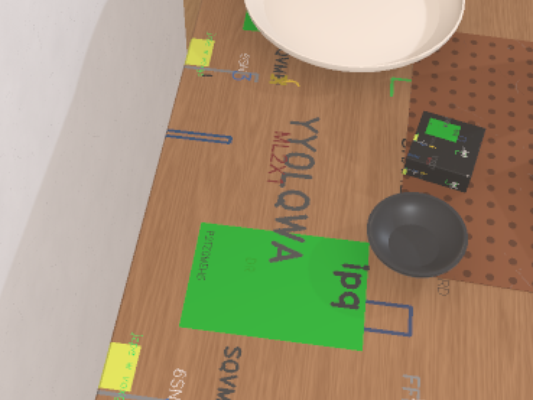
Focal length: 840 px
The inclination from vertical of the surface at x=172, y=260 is 90 degrees.
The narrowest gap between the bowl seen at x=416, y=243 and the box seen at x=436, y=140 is 3.1 cm.
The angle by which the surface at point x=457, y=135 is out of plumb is 90 degrees.
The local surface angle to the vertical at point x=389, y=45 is 90 degrees.
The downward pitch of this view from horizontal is 54 degrees.
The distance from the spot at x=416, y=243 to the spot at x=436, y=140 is 10.4 cm.
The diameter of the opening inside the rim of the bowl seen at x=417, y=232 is 7.9 cm.
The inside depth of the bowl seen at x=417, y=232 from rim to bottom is 1.9 cm.
